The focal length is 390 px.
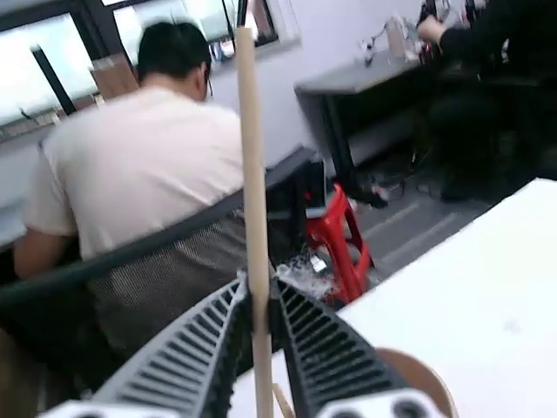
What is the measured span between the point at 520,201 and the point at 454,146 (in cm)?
118.3

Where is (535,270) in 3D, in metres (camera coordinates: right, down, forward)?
(0.302, 0.075, 0.449)

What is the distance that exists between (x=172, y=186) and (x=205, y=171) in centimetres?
6.4

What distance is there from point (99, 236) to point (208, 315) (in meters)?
0.600

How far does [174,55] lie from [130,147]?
0.725 ft

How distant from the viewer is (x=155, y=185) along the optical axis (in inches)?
25.40

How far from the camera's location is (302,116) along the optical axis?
193.7 cm

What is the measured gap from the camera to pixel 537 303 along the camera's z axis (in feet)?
1.355

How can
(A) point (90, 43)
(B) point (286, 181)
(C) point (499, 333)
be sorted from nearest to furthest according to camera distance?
(C) point (499, 333) → (B) point (286, 181) → (A) point (90, 43)

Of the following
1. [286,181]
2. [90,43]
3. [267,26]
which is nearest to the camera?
[286,181]

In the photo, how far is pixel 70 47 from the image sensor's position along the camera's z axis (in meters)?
1.455

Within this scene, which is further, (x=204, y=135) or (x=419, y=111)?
(x=419, y=111)

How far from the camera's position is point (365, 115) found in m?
1.940

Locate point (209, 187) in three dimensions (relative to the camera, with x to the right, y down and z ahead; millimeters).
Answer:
(-103, -28, 682)

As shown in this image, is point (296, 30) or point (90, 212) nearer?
point (90, 212)

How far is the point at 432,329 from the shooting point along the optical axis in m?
0.422

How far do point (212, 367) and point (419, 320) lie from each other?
40.5cm

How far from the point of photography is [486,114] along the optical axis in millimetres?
1426

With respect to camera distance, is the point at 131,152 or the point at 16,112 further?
the point at 16,112

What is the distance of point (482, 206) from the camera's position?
1.552m

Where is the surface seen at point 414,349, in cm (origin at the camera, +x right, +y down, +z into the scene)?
(14.9, 14.9, 40.7)

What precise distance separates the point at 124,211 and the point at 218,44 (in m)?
1.216

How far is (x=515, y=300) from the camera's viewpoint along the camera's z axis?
0.424m
